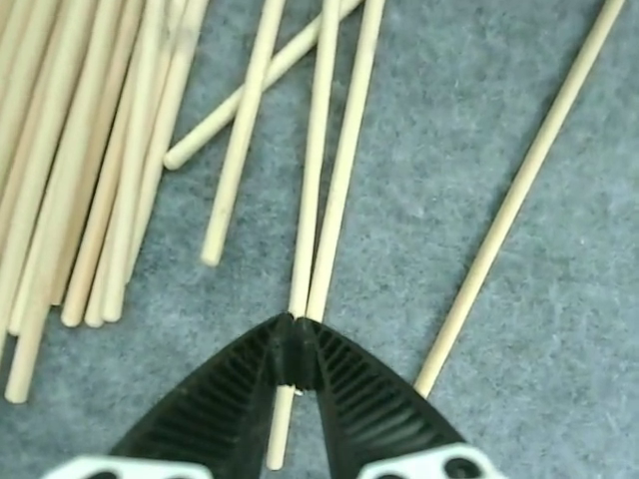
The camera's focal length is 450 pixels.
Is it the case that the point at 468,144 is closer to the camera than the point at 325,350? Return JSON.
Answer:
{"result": false}
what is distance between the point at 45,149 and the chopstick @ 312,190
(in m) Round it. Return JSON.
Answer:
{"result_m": 0.08}
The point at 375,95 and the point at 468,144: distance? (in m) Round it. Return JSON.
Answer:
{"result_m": 0.04}
